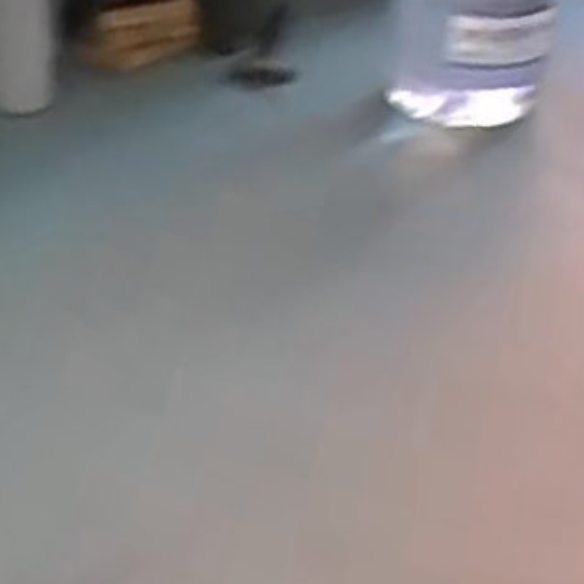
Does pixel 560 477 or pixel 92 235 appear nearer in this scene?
pixel 560 477

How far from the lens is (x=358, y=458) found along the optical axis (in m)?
1.66

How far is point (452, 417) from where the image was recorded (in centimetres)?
156.7

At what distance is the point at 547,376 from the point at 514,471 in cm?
15.0

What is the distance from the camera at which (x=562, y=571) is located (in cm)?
164.6

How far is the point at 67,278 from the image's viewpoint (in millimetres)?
1750

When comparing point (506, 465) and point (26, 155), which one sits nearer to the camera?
point (506, 465)

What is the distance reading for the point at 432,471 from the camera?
5.325ft

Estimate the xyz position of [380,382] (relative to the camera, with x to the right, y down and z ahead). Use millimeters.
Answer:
(129, 131, 1609)

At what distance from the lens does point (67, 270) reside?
5.756 ft

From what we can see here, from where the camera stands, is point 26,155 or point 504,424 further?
point 26,155

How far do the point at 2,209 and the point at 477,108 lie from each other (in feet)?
2.58

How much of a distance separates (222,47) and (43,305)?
556 millimetres

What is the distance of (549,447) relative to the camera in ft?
5.08

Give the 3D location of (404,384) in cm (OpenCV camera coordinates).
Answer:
(16.2, 13.2, 158.2)

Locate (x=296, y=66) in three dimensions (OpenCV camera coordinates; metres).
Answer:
(0.008, -0.394, 1.915)

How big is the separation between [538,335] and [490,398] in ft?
0.39

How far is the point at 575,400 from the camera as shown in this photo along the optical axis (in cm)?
151.2

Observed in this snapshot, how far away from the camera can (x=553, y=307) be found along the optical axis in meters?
1.57

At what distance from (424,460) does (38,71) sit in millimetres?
842

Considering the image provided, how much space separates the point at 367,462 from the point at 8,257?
0.64 metres
